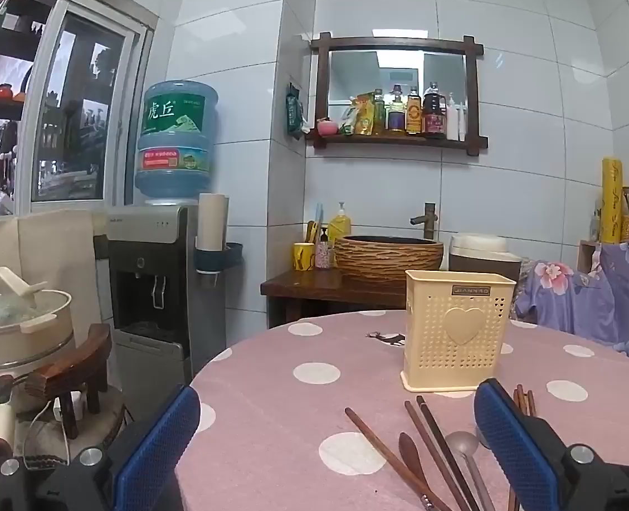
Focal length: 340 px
Q: What's the distance to the spot at (447, 235) from the camera position?
A: 54.4 inches.
Q: How far does the camera sit from the spot at (184, 61)?
A: 46.0 inches.
Q: Has the spot at (456, 63) got more than 90 inches of space between it and the camera? True or false?
A: False.
